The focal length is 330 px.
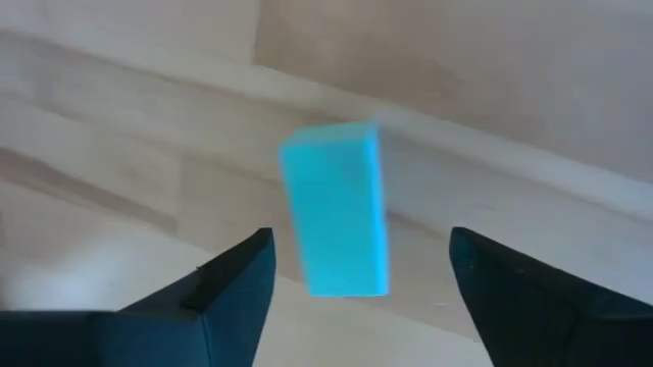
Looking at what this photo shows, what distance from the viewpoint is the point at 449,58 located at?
118mm

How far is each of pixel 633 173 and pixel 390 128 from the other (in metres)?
0.09

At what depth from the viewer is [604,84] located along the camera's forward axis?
11.3 cm

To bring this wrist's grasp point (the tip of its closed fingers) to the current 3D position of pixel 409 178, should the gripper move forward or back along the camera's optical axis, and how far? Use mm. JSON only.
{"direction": "forward", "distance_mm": 26}

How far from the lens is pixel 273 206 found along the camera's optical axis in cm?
15.1

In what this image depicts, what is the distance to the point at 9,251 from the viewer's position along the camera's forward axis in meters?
0.19

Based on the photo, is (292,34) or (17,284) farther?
(17,284)

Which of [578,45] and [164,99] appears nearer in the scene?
[578,45]

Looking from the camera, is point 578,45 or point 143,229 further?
point 143,229

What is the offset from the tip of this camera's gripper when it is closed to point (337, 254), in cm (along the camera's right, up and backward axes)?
(-0.7, -0.4, -0.5)

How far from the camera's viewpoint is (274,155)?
0.14 m

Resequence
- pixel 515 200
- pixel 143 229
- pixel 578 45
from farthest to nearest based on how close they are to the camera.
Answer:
pixel 143 229 > pixel 515 200 > pixel 578 45

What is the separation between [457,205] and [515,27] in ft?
0.22

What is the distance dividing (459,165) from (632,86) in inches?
2.39

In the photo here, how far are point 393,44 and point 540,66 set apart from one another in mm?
52

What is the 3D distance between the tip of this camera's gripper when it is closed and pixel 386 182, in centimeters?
3.8

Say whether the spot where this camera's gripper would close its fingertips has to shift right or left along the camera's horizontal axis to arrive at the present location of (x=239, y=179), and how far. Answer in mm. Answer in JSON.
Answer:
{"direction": "left", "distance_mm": 51}

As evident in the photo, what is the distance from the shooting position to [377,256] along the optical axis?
0.372 ft

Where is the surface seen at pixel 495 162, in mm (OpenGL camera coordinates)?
(64, 9, -128)

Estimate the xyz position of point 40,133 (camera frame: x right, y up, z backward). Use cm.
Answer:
(-14.0, 2.6, -15.8)

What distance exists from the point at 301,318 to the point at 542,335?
0.408 ft

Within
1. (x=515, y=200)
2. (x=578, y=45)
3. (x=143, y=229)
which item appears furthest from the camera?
(x=143, y=229)

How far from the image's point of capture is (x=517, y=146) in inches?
4.89

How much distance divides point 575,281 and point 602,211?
0.08m

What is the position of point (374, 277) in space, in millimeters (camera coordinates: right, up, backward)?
(16, -32, -116)

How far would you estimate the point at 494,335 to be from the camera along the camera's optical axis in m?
0.08

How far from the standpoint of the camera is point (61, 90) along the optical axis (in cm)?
14.9
